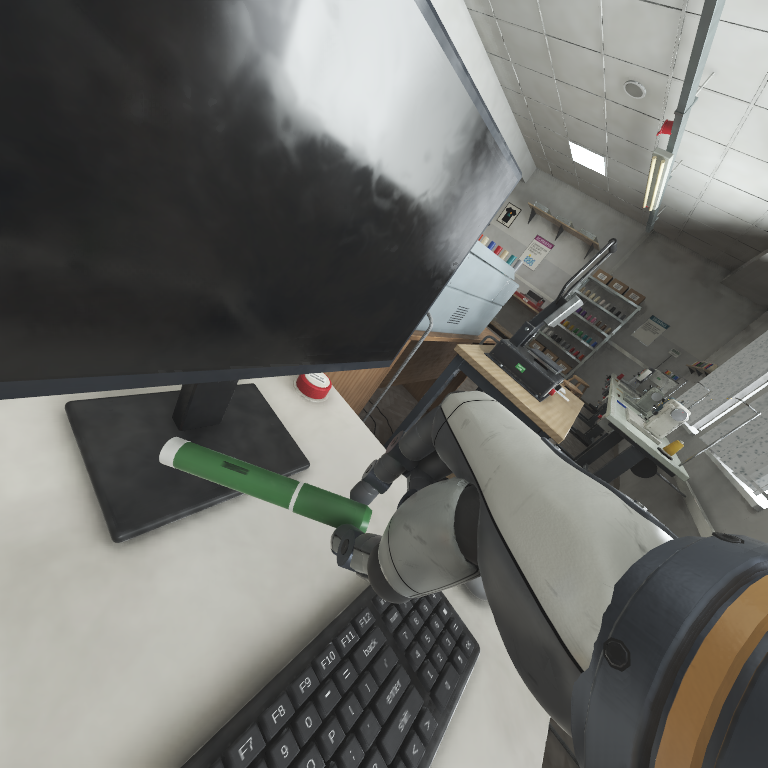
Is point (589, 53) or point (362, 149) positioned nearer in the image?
point (362, 149)

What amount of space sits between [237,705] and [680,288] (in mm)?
7213

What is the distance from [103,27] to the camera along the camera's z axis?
5.20 inches

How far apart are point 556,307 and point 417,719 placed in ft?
4.631

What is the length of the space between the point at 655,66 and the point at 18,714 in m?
4.229

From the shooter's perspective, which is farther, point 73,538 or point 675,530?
point 675,530

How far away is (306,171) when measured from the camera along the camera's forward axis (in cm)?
22.7

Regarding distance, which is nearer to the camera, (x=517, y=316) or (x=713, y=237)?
(x=713, y=237)

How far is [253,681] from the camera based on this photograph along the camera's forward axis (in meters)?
0.262

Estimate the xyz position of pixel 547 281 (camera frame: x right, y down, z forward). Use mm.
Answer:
(3206, -2010, 6306)

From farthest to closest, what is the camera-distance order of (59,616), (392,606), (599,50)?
(599,50) > (392,606) > (59,616)

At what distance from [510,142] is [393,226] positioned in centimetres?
649.6

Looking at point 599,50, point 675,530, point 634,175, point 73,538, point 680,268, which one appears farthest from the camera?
point 680,268

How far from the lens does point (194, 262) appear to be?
0.221 m

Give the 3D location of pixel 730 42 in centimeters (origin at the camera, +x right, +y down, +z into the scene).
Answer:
(215.5, -212.4, 200.0)

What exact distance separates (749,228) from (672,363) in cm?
235.3

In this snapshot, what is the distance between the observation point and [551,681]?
0.060m

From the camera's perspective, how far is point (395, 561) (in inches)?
4.11

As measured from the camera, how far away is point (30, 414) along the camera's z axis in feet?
1.051

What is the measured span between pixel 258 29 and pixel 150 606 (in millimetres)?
395

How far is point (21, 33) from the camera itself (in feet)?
0.398

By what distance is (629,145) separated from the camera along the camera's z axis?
365.0cm

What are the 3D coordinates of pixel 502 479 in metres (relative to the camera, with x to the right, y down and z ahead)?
(0.032, 0.026, 0.086)
